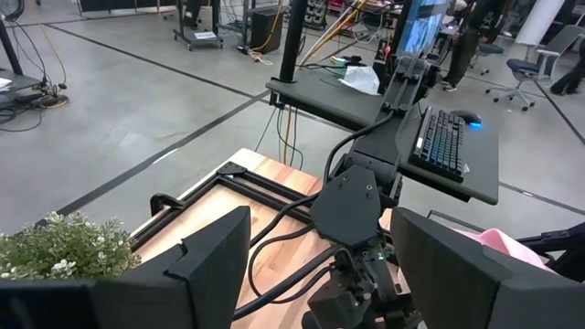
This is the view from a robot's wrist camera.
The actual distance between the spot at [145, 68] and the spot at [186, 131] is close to 1.54m.
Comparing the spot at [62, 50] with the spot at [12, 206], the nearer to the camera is the spot at [12, 206].
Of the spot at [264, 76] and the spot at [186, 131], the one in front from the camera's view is the spot at [186, 131].
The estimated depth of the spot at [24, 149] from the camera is 2.14m.
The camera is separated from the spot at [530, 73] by 3.65m.
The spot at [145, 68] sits 3.55m from the camera.
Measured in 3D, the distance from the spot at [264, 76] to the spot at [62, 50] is 2.48m.
